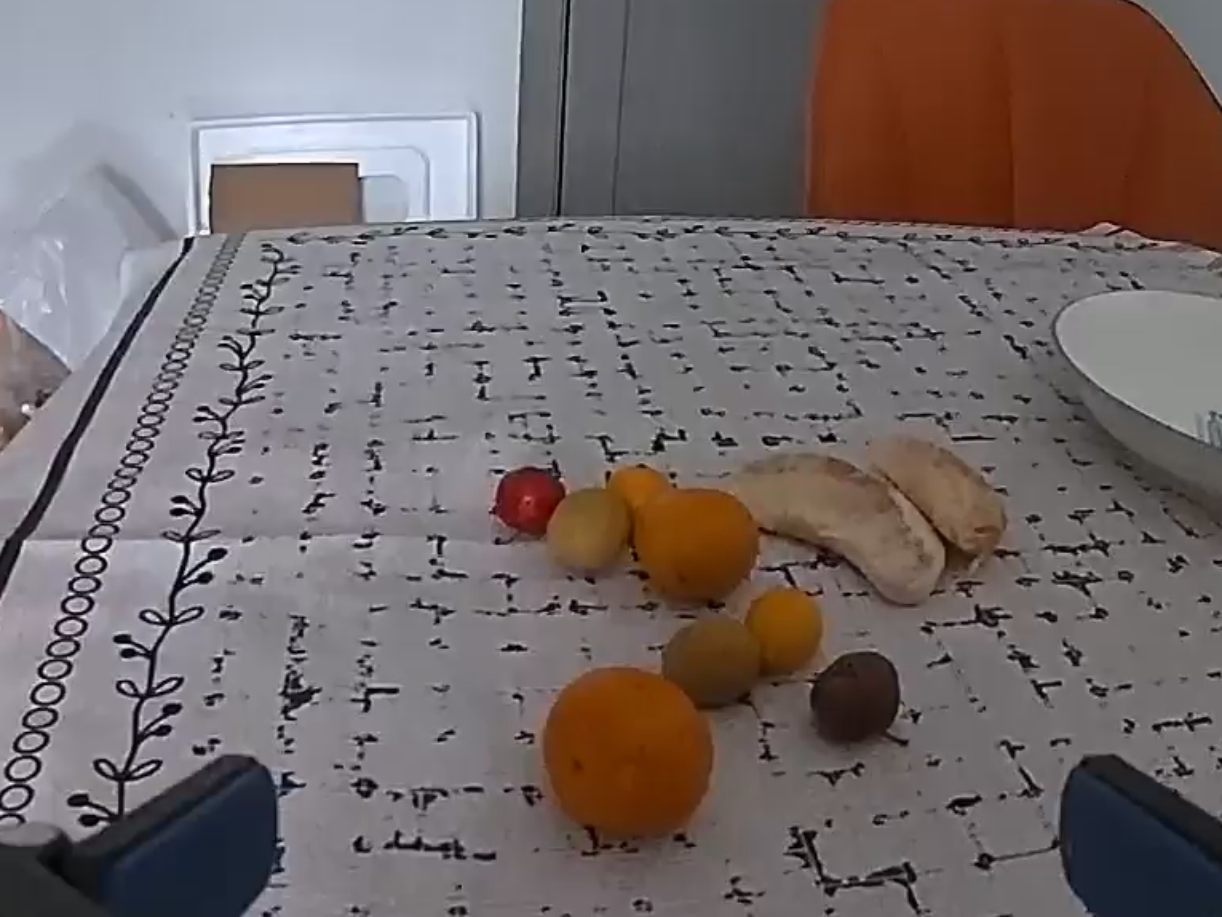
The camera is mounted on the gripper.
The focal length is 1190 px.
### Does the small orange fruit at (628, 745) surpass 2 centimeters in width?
yes

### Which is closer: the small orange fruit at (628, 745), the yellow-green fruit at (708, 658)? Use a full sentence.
Comparing the small orange fruit at (628, 745) and the yellow-green fruit at (708, 658), the smaller distance from the camera belongs to the small orange fruit.

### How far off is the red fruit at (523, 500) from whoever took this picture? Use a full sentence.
Along the camera's viewing axis, the red fruit at (523, 500) is 39.9 centimeters out.

